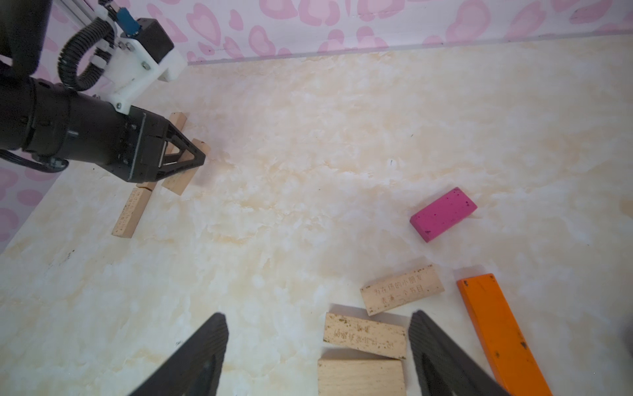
From the viewpoint of someone looking out from the camera, is the red block at x=453, y=207 on their right or left? Answer: right
If a crop mistakenly cut the orange block at x=511, y=359 out of the photo, which half was kept, left or right? Answer: left
To tow the red block at x=453, y=207 further from the centre of the photo, which side of it should the rope be tied to, left or right? Answer: right
